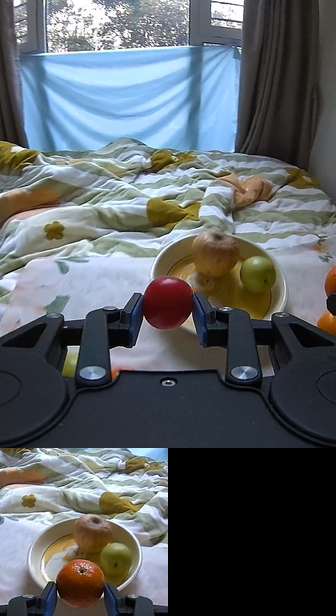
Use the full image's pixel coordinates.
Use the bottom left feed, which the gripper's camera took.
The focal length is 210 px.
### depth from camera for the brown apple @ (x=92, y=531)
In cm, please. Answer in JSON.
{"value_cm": 35.3}

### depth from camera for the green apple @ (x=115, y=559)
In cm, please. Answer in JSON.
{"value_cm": 32.5}

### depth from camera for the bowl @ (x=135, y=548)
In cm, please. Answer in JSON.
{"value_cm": 36.3}

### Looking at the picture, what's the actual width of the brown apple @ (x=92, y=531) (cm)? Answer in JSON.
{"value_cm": 6.7}

